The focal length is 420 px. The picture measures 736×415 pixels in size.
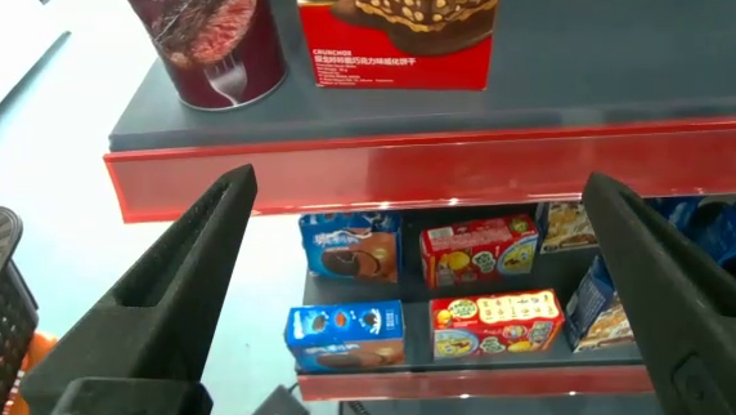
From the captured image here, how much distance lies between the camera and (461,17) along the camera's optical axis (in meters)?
0.20

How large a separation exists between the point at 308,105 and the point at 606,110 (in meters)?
0.16

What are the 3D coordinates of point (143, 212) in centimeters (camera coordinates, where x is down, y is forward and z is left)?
(0.2, 24.0, 12.5)

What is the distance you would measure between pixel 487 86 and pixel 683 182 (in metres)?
0.12

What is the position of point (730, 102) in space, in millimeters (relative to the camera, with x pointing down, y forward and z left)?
(-53, 203, -183)

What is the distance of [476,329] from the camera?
47.8 centimetres

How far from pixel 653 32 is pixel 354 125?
191 mm

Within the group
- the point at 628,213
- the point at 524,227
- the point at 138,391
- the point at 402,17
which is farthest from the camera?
the point at 524,227

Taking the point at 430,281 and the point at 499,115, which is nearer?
the point at 499,115

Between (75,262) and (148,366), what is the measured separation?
1605mm

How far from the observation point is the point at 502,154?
21.6 centimetres

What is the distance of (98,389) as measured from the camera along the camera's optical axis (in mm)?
65

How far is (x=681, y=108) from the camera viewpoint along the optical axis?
20.6cm

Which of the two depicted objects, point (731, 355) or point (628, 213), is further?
point (628, 213)

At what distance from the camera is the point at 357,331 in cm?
48.0

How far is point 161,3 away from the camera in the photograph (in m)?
0.19

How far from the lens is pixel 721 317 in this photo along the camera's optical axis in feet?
0.24

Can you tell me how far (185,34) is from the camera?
0.20 meters

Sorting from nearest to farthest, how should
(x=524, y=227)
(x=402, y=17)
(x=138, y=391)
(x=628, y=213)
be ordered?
(x=138, y=391)
(x=628, y=213)
(x=402, y=17)
(x=524, y=227)

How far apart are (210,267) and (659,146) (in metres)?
0.22

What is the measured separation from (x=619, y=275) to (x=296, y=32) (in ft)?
0.81

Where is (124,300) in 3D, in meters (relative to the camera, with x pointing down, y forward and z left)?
(0.018, 0.083, 0.047)

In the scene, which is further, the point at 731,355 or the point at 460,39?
the point at 460,39
